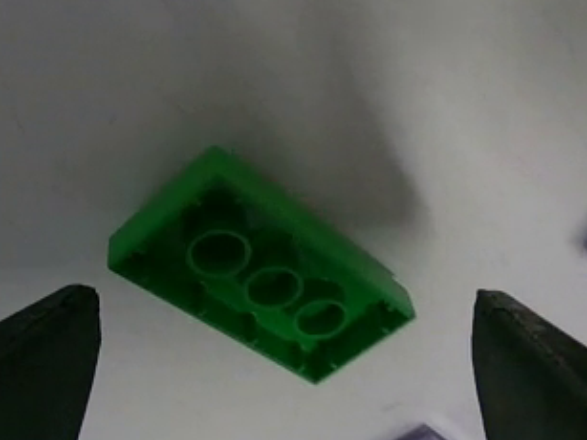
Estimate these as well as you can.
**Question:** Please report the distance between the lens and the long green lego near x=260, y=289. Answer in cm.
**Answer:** 16.6 centimeters

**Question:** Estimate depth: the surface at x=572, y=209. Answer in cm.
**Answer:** 17.6 centimeters

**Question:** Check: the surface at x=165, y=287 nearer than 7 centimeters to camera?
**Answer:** no

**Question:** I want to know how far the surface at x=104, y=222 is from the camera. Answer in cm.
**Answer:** 15.8 centimeters

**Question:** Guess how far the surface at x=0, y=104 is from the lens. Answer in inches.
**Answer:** 5.4 inches

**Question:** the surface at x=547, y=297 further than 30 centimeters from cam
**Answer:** no

